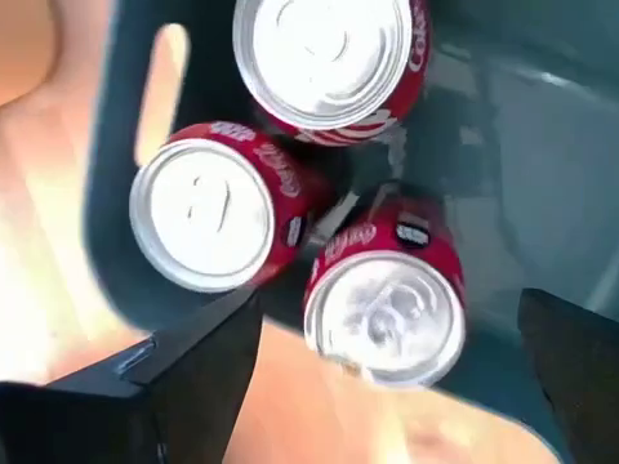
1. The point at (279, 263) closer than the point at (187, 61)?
yes
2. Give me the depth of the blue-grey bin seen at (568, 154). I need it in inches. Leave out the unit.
8.8
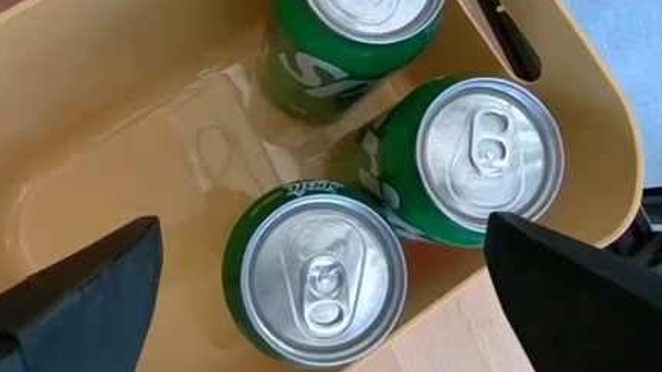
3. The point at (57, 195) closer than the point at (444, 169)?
no
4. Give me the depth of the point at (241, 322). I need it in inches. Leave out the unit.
6.4
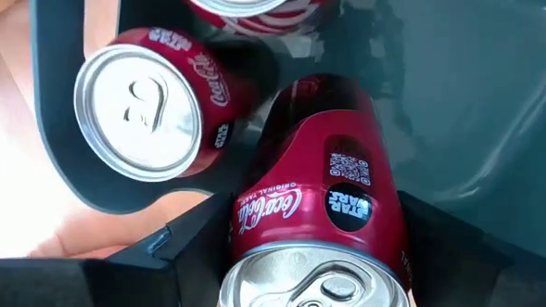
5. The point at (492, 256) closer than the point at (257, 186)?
yes
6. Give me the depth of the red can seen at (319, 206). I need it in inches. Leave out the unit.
3.0
